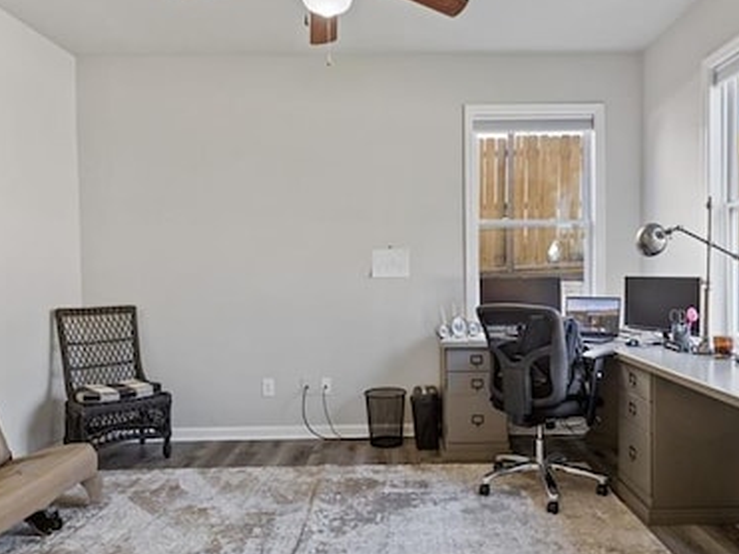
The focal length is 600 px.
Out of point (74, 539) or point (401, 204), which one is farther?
point (401, 204)

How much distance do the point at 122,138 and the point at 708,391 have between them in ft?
13.1

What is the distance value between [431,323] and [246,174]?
1704 millimetres

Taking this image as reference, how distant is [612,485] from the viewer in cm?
324

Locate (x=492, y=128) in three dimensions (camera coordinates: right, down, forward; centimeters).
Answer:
(91, -108, 435)

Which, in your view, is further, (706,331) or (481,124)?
(481,124)

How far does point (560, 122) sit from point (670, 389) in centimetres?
229

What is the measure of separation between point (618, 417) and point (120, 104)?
389 cm

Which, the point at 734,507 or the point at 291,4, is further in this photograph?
the point at 291,4

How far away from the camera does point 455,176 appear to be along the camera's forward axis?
432 centimetres

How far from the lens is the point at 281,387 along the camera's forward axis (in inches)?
173

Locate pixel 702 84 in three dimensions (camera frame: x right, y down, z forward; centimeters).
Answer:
(194, -112, 341)

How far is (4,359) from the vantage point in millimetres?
3694

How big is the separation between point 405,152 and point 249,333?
1.71 metres

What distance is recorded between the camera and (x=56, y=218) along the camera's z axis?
420 centimetres

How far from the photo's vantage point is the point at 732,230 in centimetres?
328

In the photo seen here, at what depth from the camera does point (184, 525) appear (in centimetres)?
293

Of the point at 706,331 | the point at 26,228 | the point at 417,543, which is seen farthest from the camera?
the point at 26,228

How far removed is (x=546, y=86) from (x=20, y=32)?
344 cm

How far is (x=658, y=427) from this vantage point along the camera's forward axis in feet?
9.08

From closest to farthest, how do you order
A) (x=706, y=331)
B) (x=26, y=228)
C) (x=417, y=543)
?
(x=417, y=543)
(x=706, y=331)
(x=26, y=228)

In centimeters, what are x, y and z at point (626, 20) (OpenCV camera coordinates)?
(160, -159, 368)

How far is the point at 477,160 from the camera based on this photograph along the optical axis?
14.2 feet
